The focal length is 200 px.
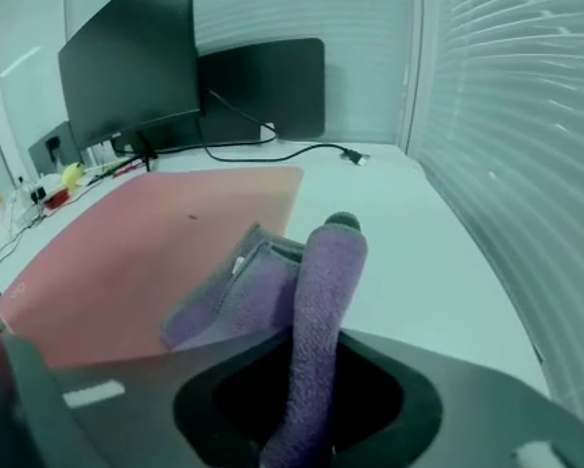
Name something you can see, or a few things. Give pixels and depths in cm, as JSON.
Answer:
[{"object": "purple cloth", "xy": [317, 309], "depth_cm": 9.6}]

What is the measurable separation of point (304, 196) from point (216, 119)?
0.44m

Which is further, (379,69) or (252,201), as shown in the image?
(379,69)

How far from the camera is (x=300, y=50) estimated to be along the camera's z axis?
0.38m

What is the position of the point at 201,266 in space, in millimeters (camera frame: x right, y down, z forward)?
(-92, 33, 202)

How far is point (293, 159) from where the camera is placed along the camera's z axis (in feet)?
1.39

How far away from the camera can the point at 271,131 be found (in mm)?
526

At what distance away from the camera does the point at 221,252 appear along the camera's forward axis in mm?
214

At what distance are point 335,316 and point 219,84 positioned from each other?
0.62m

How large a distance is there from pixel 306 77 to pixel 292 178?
11.44 inches

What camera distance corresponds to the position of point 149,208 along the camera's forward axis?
1.046ft

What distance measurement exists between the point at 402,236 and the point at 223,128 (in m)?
0.57

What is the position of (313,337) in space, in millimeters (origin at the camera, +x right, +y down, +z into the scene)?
(9, 49, 90)

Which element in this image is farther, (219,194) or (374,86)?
(374,86)

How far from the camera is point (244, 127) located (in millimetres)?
538

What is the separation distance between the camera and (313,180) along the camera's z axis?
13.26 inches

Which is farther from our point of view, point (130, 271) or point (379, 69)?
point (379, 69)

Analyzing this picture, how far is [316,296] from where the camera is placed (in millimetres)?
99
